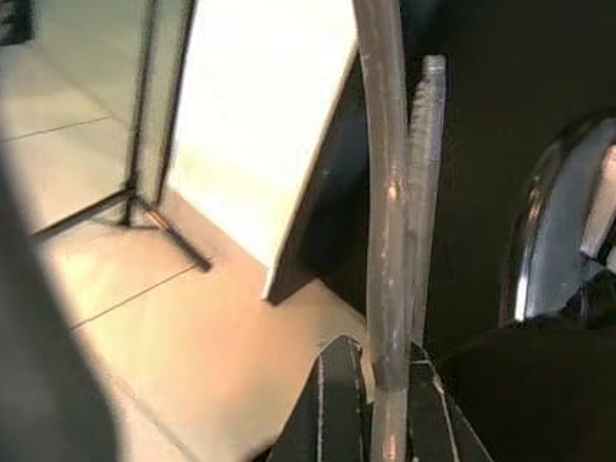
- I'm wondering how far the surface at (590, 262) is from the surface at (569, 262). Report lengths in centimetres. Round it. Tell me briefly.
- Straight line: 6 centimeters.
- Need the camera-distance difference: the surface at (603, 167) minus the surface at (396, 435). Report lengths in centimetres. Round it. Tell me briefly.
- By about 47 centimeters.
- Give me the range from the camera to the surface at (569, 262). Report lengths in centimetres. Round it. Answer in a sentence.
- I'd estimate 55 centimeters.
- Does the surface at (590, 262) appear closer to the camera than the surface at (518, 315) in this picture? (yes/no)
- No.
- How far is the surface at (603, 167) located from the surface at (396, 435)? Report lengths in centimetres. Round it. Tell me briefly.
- approx 55 centimeters
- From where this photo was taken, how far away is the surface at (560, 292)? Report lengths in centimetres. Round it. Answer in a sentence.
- That's 55 centimeters.
